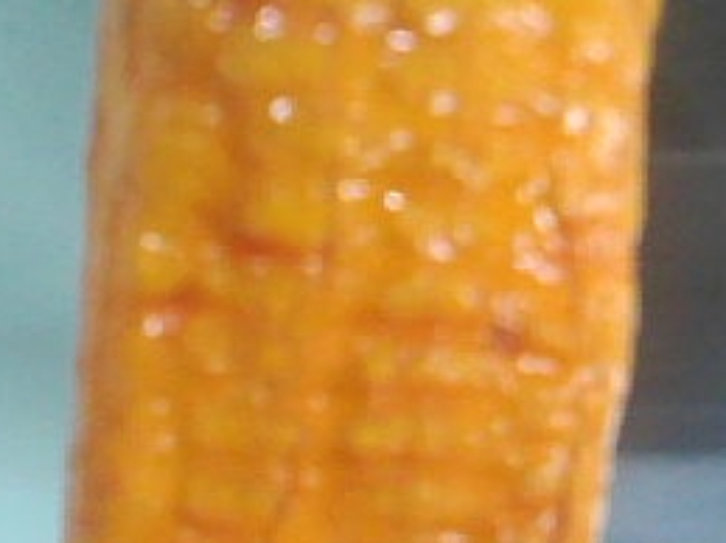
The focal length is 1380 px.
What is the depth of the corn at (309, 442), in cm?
8.6
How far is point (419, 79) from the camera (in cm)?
7.8
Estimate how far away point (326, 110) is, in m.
0.078
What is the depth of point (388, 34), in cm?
7.8
